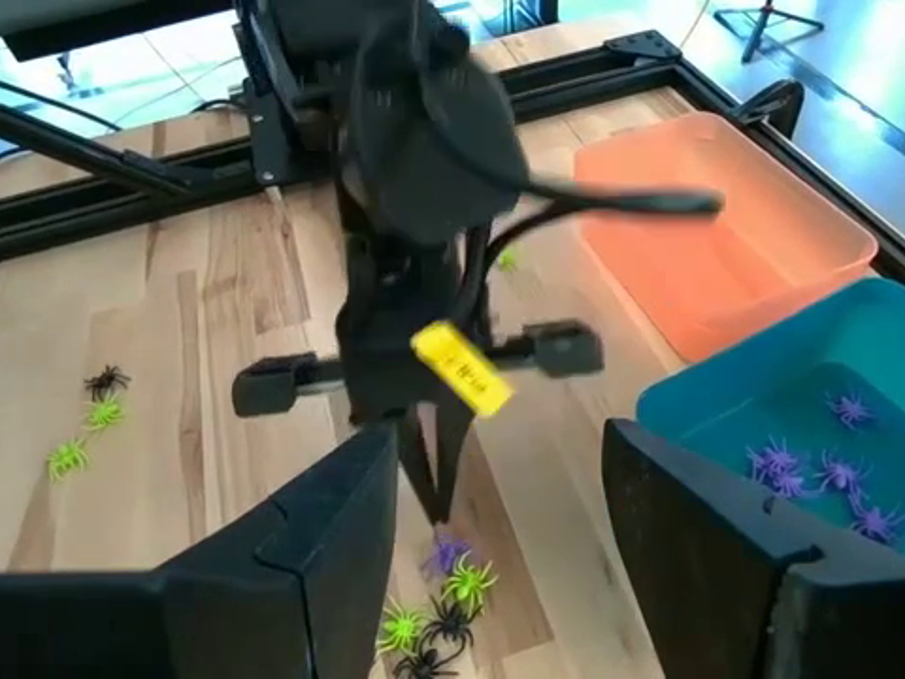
the on-screen vertical direction for getting the black spider at pixel (110,380) to the green spider at pixel (470,581) is down
Side of the black spider at pixel (110,380) the gripper is on (as seen in the image): right
Moving the black spider at pixel (110,380) over to the green spider at pixel (470,581) requires a horizontal shift in the frame to the right.
